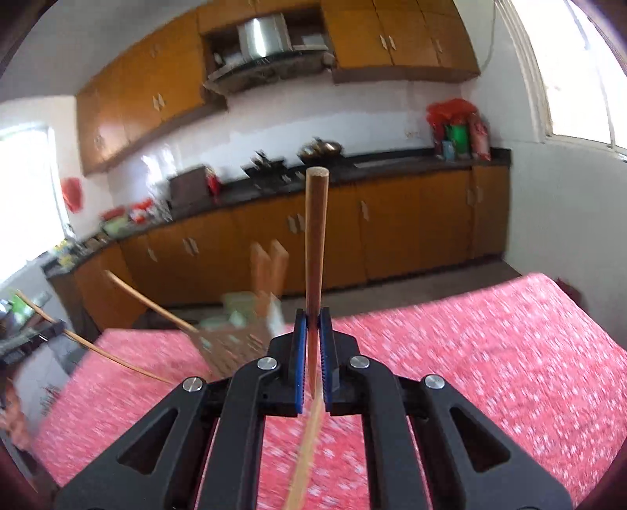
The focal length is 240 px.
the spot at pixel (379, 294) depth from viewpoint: 1.57 metres
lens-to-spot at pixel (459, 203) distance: 1.36 metres
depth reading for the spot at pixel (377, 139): 1.76 metres
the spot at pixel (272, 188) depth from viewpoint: 1.46 metres
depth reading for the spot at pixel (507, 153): 1.18 metres
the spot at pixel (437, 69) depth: 1.20 metres
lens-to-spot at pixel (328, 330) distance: 0.10 metres
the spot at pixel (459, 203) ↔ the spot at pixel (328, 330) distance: 1.63 metres
